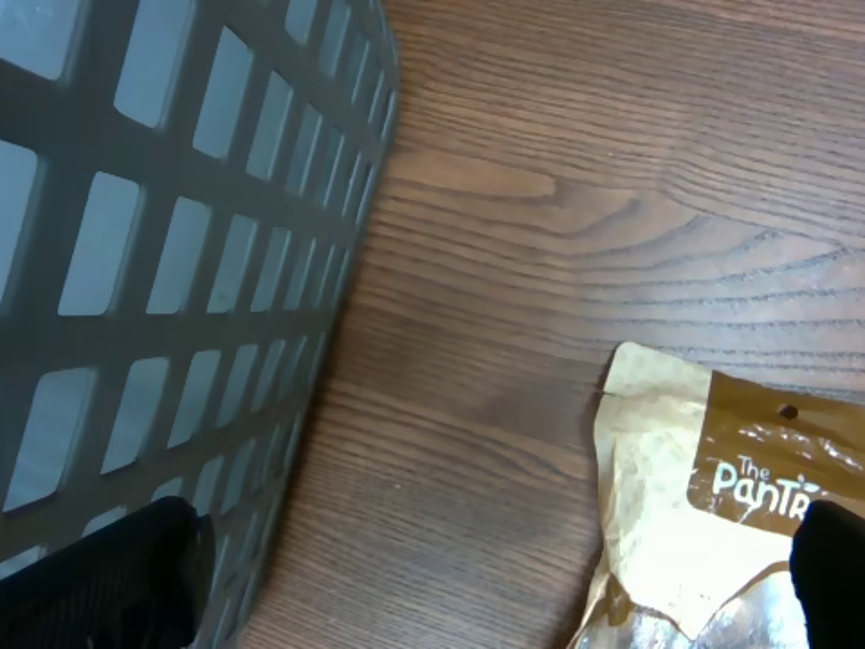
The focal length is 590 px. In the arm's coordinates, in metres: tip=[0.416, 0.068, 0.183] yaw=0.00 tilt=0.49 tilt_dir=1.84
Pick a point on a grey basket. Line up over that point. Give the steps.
Grey basket: at (150, 136)
Where the gripper would land: (536, 404)
Error right in the image ≈ -0.066 m
Error up in the image ≈ 0.071 m
Image right, in the arm's axes = (cos(yaw), sin(yaw)) = (cos(0.00), sin(0.00)) = (1.000, 0.000)
Image up, in the arm's axes = (-sin(yaw), cos(yaw)) = (0.000, 1.000)
Move = error right · image right + error up · image up = -0.066 · (1.000, 0.000) + 0.071 · (0.000, 1.000) = (-0.066, 0.071) m
Goal = tip + move = (0.416, 0.068) + (-0.066, 0.071) = (0.350, 0.139) m
Distance to move = √((-0.066)² + 0.071²) = 0.097 m
Lined up before the move (within 0.02 m)? 0.097 ≥ 0.02, so no
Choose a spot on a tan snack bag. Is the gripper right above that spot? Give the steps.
Tan snack bag: at (723, 449)
Where the gripper would land: (536, 404)
Error right in the image ≈ 0.078 m
Error up in the image ≈ -0.014 m
Image right, in the arm's axes = (cos(yaw), sin(yaw)) = (cos(0.00), sin(0.00)) = (1.000, 0.000)
Image up, in the arm's axes = (-sin(yaw), cos(yaw)) = (0.000, 1.000)
Move = error right · image right + error up · image up = 0.078 · (1.000, 0.000) + (-0.014) · (0.000, 1.000) = (0.078, -0.014) m
Goal = tip + move = (0.416, 0.068) + (0.078, -0.014) = (0.494, 0.054) m
Distance to move = √(0.078² + (-0.014)²) = 0.079 m
Lined up (within 0.02 m)? 0.079 ≥ 0.02, so no
